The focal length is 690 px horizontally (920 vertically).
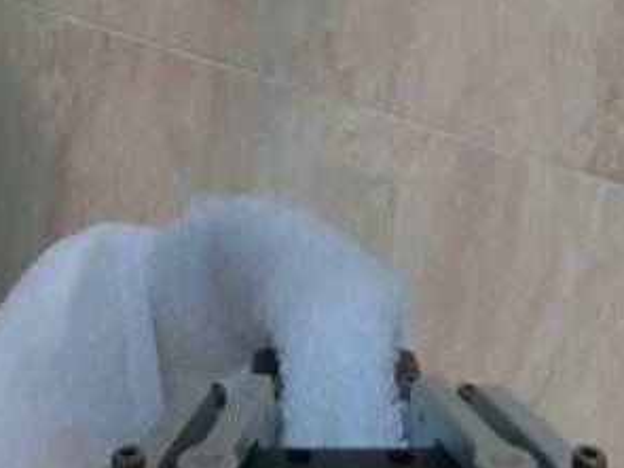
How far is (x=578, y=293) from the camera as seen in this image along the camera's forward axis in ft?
1.281

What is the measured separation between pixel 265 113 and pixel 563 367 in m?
0.205

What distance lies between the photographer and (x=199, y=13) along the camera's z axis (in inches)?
13.42

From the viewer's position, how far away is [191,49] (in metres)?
0.346

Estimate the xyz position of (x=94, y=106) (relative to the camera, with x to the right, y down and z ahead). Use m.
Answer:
(-0.115, -0.050, 0.354)

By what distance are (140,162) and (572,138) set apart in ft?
0.755

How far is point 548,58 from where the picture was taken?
35.1 cm

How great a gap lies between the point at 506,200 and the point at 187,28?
18.4 centimetres

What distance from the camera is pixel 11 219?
1.220 ft

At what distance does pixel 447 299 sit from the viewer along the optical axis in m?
0.390

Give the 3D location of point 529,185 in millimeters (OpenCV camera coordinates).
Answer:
(118, -20, 371)

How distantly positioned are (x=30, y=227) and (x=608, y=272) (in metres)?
0.321

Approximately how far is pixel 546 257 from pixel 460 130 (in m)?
0.076

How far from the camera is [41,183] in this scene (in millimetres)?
366

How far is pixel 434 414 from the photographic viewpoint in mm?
164

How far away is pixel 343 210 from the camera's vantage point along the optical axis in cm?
37.3

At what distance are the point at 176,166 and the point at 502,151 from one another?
174 mm

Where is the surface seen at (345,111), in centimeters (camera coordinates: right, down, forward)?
(1.8, -4.9, 35.7)
